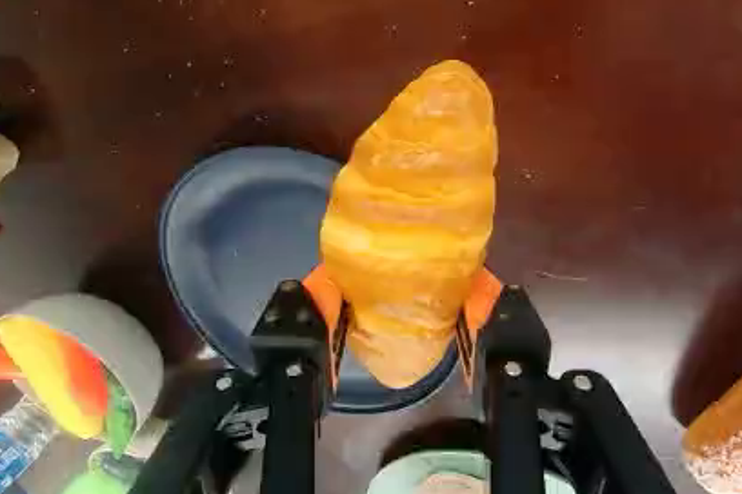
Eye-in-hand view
Input: Looking at this photo, what's the depth of the croissant?
A) 6.2 centimetres
B) 4.1 centimetres
C) 13.8 centimetres
D) 9.2 centimetres
Output: C
Input: Before I go further, how long is the croissant?
A) 11.7 centimetres
B) 4.6 centimetres
C) 7.4 centimetres
D) 2.9 centimetres
Output: A
Input: Find the true width of the croissant.
A) 5.5 centimetres
B) 3.5 centimetres
Output: A
Input: What is the direct line distance between the dark blue plate and the wooden table?
A) 89.6 centimetres
B) 52.6 centimetres
C) 30.9 centimetres
Output: C
